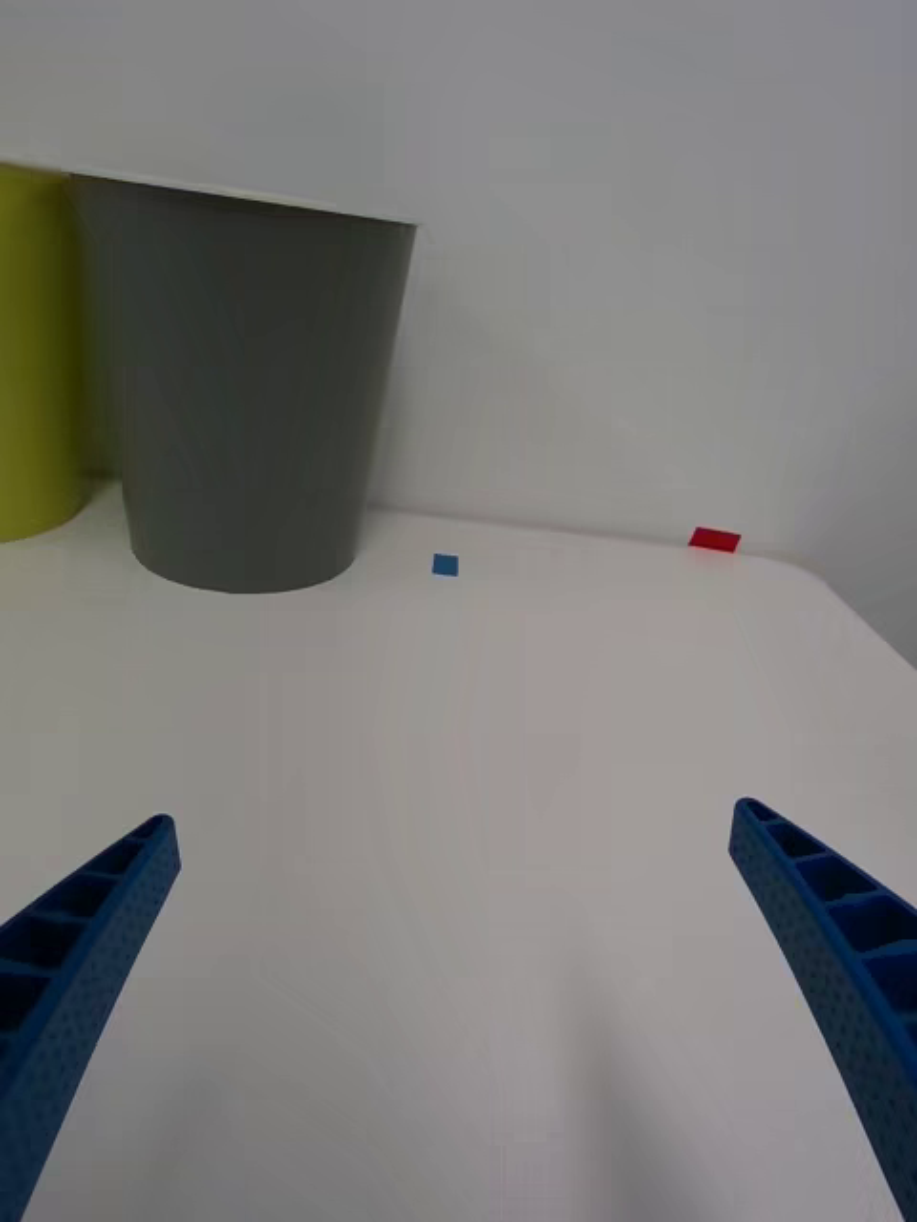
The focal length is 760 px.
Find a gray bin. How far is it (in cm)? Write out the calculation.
Location: (247, 384)
Edge pixels: (188, 583), (245, 200)
Size in the image = √((245 − 188)² + (583 − 200)²) = 387 px
True size ≈ 22.7 cm
Distance from the camera = focal length × true size ÷ size in the image = 760 × 22.7 ÷ 387 = 44.6 cm
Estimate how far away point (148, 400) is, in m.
0.426
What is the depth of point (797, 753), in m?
0.406
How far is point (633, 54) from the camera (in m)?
0.508
